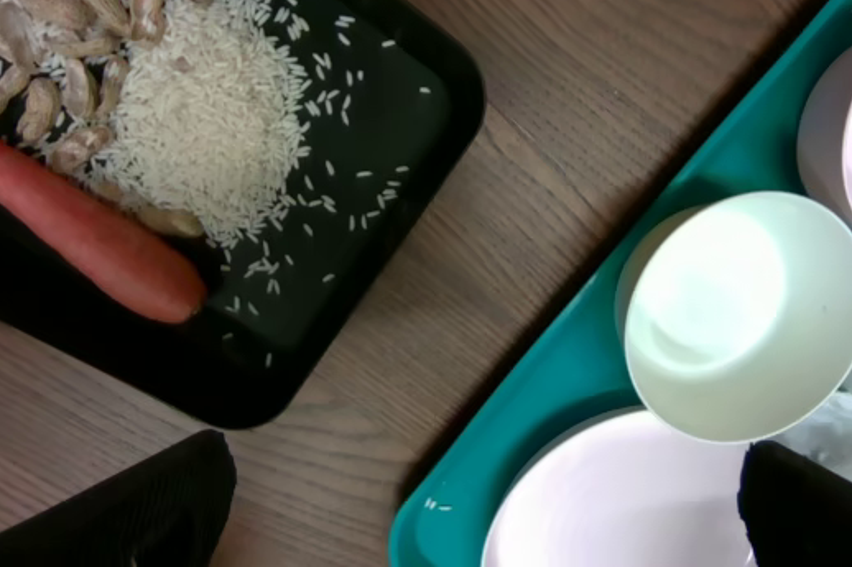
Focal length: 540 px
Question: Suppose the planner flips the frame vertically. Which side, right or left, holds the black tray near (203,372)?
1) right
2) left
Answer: 2) left

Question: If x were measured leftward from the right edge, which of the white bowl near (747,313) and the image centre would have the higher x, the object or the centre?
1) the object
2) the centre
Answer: 2) the centre

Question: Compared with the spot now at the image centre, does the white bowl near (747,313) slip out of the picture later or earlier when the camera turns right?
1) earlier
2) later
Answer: 2) later

